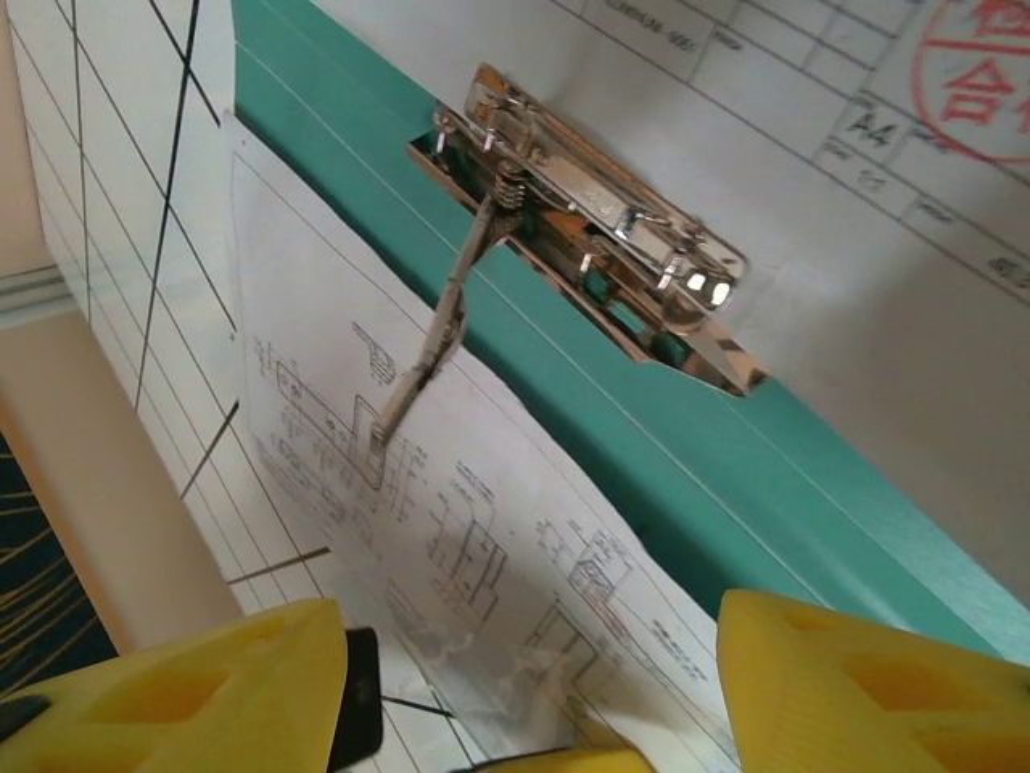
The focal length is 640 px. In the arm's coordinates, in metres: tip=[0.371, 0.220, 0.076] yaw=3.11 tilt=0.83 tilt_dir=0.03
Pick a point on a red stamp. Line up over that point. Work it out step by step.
Red stamp: at (966, 66)
Spot straight below the gripper: (748, 458)
Offset right in the image ≈ 0.020 m
Offset up in the image ≈ 0.072 m
Image right, in the arm's axes = (cos(yaw), sin(yaw)) = (cos(3.11), sin(3.11)) = (-1.000, 0.032)
Image up, in the arm's axes = (-sin(yaw), cos(yaw)) = (-0.032, -1.000)
Move = offset right * image right + offset up * image up = 0.020 * (-1.000, 0.032) + 0.072 * (-0.032, -1.000) = (-0.022, -0.071) m
Target = tip + move = (0.371, 0.220) + (-0.022, -0.071) = (0.349, 0.149) m
Length of the move = sqrt((-0.022)^2 + (-0.071)^2) = 0.074 m
Already lined up (within 0.02 m)? 0.074 >= 0.02, so no
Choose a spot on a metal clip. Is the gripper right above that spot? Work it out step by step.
Metal clip: at (588, 226)
Spot straight below the gripper: (748, 458)
Offset right in the image ≈ -0.042 m
Offset up in the image ≈ 0.041 m
Image right, in the arm's axes = (cos(yaw), sin(yaw)) = (cos(3.11), sin(3.11)) = (-1.000, 0.032)
Image up, in the arm's axes = (-sin(yaw), cos(yaw)) = (-0.032, -1.000)
Move = offset right * image right + offset up * image up = -0.042 * (-1.000, 0.032) + 0.041 * (-0.032, -1.000) = (0.041, -0.042) m
Target = tip + move = (0.371, 0.220) + (0.041, -0.042) = (0.412, 0.178) m
Length of the move = sqrt(0.041^2 + (-0.042)^2) = 0.059 m
Lined up (within 0.02 m)? 0.059 >= 0.02, so no
